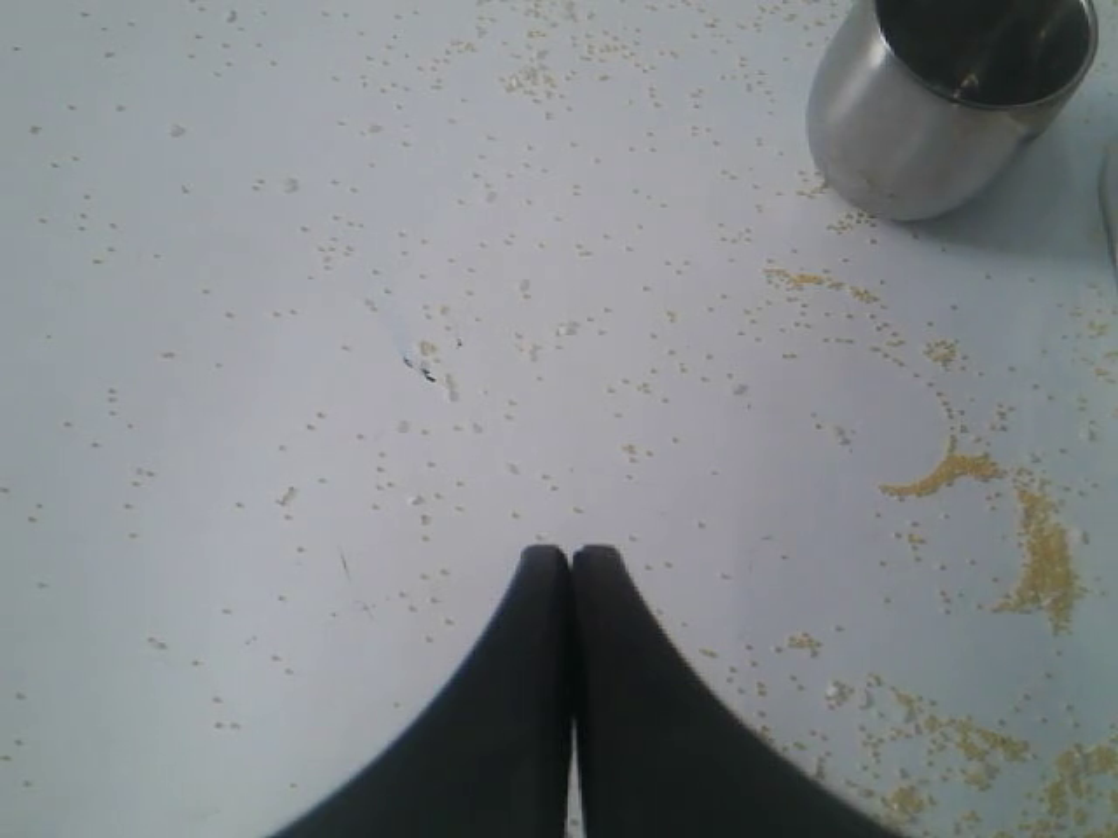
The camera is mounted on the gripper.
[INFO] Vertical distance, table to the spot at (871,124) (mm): 49
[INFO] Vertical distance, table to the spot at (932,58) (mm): 51
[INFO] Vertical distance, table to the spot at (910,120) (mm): 59
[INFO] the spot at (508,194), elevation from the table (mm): 0
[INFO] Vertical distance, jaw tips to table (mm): 156
